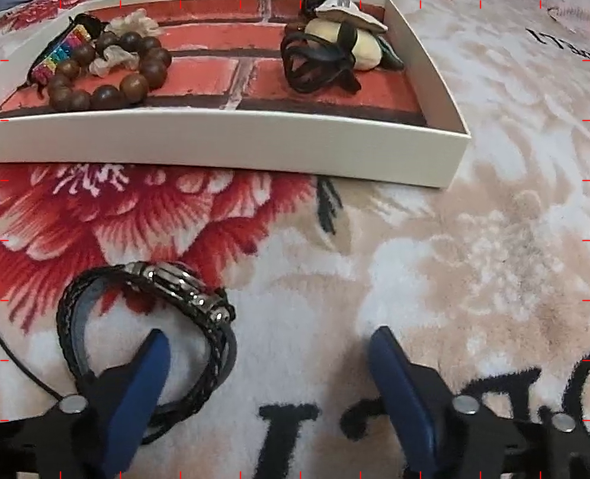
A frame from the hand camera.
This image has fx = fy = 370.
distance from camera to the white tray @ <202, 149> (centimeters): 16.4
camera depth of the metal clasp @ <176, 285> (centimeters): 11.8
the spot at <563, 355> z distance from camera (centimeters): 11.6
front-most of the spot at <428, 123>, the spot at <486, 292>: spot at <486, 292>
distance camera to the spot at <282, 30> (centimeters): 28.8
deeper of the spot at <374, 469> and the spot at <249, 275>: spot at <249, 275>
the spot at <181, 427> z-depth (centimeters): 10.3
